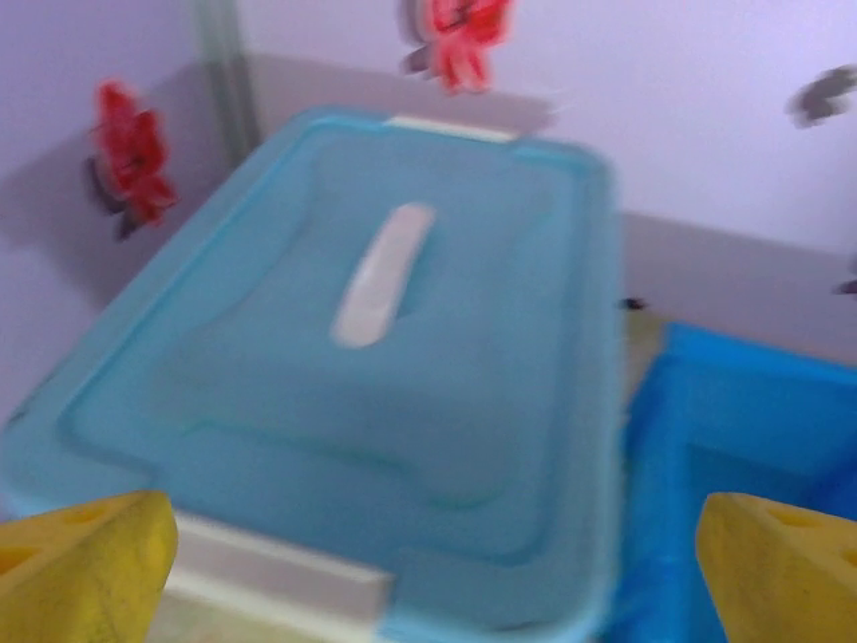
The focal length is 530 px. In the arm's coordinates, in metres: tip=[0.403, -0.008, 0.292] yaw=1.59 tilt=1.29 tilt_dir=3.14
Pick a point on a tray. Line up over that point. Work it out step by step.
Tray: pixel (750, 429)
Spot straight below the gripper: (412, 630)
Error right in the picture ≈ 0.248 m
Error up in the picture ≈ 0.172 m
Picture right, in the arm's axes = (cos(yaw), sin(yaw)) = (cos(1.59), sin(1.59)) = (-0.019, 1.000)
Picture up, in the arm's axes = (-sin(yaw), cos(yaw)) = (-1.000, -0.019)
Move = error right × picture right + error up × picture up = 0.248 × (-0.019, 1.000) + 0.172 × (-1.000, -0.019) = (-0.177, 0.245) m
New position = tip + move = (0.403, -0.008) + (-0.177, 0.245) = (0.226, 0.237) m
Length of the move = √((-0.177)² + 0.245²) = 0.302 m
Lined up before the move (within 0.02 m)? 0.302 ≥ 0.02, so no
